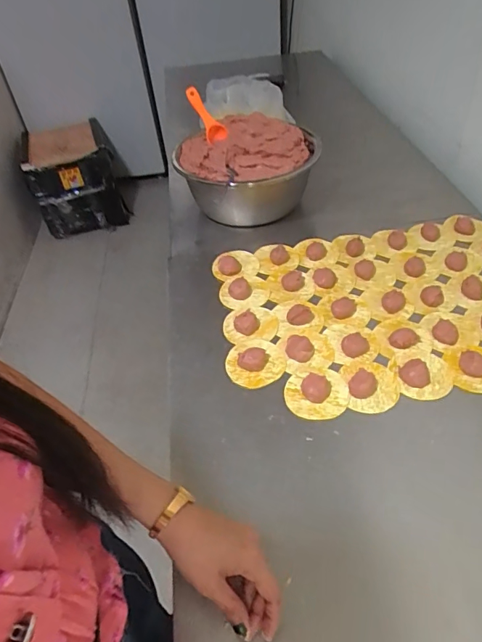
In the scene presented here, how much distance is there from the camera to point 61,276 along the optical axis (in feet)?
7.75

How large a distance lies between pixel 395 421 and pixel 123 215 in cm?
206.1

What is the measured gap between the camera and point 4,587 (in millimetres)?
209

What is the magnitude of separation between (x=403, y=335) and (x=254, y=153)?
0.44m

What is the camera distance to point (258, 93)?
3.513ft

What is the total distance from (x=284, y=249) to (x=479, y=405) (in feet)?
1.33

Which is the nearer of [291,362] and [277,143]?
[291,362]

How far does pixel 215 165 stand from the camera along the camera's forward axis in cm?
83.7

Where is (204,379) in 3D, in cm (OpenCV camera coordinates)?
(-5.1, 8.3, 64.4)

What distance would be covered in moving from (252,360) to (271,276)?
19.3 cm

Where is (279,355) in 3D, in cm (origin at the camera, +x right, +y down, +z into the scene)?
(5.6, 5.0, 65.6)

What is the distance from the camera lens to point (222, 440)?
572 millimetres

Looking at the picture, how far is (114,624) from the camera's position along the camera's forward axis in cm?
36.0

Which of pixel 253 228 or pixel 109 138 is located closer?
pixel 253 228

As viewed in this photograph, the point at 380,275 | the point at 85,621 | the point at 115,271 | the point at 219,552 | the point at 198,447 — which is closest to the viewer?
the point at 85,621

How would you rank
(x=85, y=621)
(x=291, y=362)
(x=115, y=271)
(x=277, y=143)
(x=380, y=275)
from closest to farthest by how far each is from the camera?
(x=85, y=621) → (x=291, y=362) → (x=380, y=275) → (x=277, y=143) → (x=115, y=271)

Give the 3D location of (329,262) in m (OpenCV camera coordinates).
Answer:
(0.155, -0.102, 0.796)

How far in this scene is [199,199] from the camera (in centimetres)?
90.3

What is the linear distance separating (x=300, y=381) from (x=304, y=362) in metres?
0.04

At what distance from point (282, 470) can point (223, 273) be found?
373 mm

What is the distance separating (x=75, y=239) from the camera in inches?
92.08

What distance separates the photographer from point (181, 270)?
0.84m
